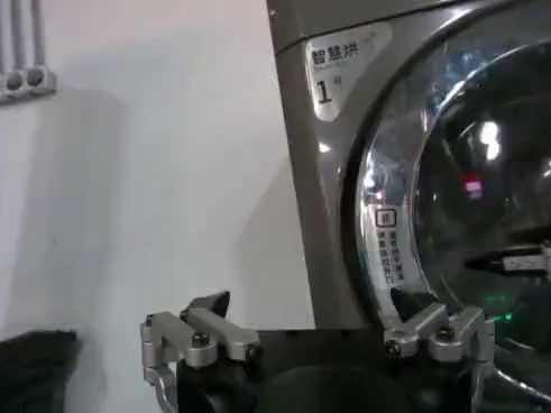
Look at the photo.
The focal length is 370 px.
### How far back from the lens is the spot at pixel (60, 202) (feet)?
Around 4.7 feet.

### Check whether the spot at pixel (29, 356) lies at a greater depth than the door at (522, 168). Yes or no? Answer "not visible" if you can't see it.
yes

